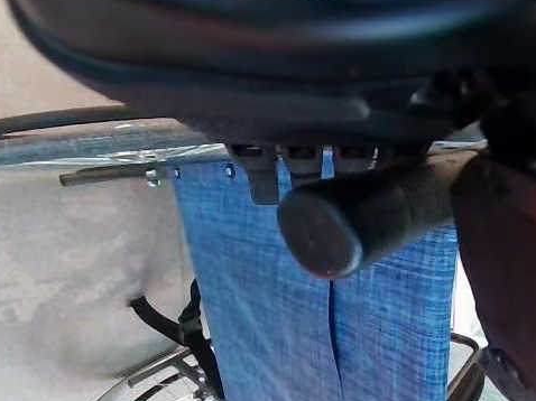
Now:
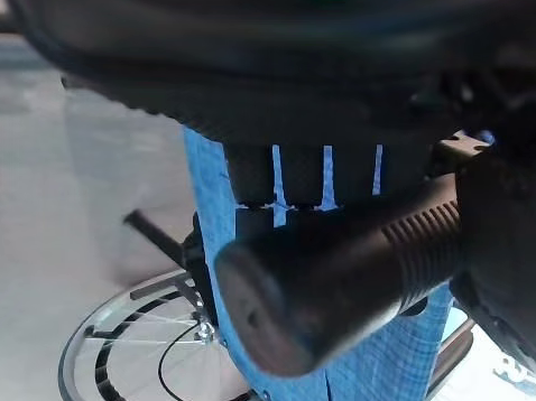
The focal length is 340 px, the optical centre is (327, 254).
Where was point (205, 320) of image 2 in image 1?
[210, 396]
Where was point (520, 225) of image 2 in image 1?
on the gripper
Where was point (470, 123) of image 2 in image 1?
on the gripper
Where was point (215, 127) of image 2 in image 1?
on the gripper
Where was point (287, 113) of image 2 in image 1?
on the gripper
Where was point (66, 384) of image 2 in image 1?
out of view
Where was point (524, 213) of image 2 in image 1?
on the gripper
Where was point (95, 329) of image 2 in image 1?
out of view
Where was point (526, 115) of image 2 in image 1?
on the gripper
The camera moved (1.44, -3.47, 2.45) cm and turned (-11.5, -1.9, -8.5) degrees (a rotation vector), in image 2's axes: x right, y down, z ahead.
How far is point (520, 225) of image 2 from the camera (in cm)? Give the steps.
Same point in image 1: it moves with the camera, so can't triangulate
Depth ≈ 7.7 cm
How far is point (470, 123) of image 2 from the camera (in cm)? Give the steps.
Same point in image 1: it moves with the camera, so can't triangulate
Depth ≈ 6.6 cm
